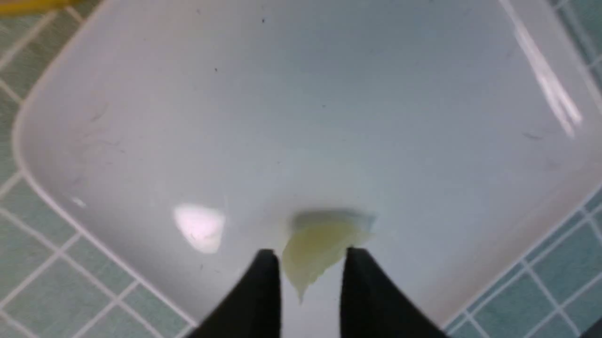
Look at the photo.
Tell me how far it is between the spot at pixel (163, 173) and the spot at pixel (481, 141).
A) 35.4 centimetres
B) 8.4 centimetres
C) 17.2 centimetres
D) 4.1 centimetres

C

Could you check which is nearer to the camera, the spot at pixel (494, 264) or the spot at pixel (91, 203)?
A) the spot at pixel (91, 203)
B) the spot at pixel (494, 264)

A

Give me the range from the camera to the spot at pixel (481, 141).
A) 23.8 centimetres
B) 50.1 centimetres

A

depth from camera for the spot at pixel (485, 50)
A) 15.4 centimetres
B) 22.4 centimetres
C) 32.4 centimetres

B

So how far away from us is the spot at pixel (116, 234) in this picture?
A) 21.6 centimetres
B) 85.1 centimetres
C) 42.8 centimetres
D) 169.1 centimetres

A

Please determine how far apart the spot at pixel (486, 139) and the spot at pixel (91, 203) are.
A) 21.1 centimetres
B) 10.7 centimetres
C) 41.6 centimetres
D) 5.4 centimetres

A

